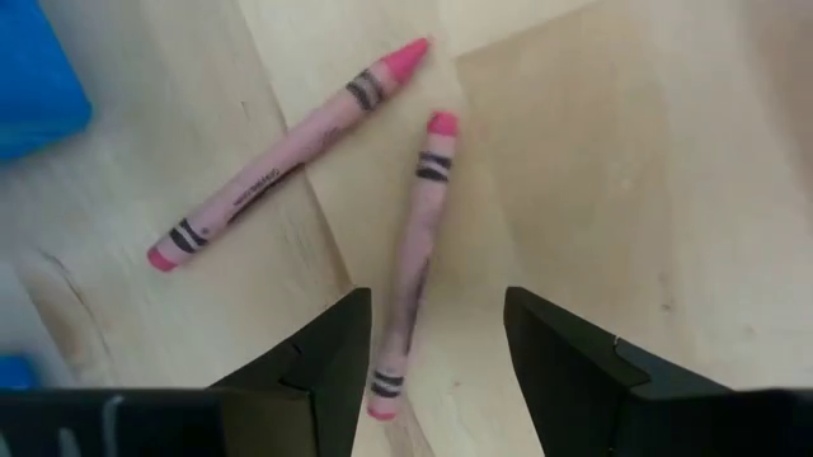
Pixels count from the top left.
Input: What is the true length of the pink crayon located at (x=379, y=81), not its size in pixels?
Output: about 9.2 centimetres
